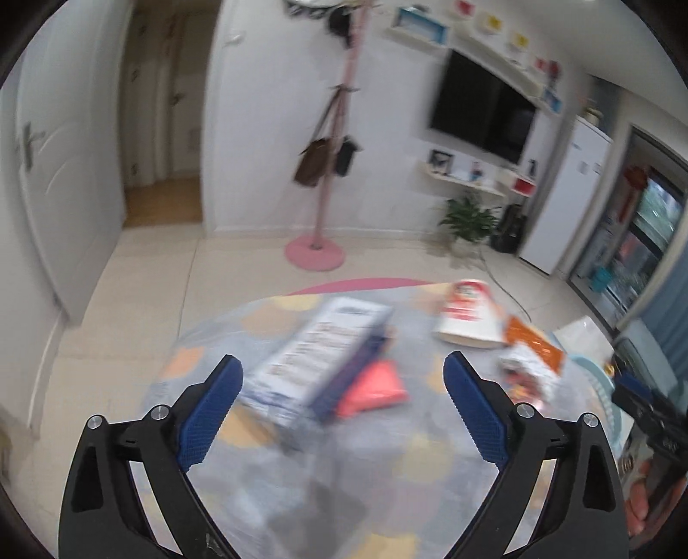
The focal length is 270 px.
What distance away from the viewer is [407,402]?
0.730 ft

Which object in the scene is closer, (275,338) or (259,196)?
(275,338)

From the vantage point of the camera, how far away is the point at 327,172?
129.3 centimetres

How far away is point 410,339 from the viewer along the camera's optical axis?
27.8cm

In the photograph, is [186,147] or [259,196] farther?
[186,147]

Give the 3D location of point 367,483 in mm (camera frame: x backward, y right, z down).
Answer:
(-161, 18, 152)

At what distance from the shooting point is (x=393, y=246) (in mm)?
1921

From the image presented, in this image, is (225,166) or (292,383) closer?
(292,383)

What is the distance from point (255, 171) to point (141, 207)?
128.2 centimetres

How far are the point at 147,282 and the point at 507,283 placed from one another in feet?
8.41

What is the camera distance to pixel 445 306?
0.29 metres

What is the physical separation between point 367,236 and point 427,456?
183.1cm

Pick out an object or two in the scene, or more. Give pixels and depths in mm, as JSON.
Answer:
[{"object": "blue box", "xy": [318, 366], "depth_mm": 178}, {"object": "pink packet", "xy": [372, 389], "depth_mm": 202}]

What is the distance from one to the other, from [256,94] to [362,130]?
664 millimetres

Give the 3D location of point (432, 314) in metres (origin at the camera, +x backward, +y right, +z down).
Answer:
(-0.314, 0.109, 0.036)

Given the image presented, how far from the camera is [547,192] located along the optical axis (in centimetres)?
195.1

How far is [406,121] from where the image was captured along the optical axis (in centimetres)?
142.1

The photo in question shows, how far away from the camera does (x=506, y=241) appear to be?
2.31m
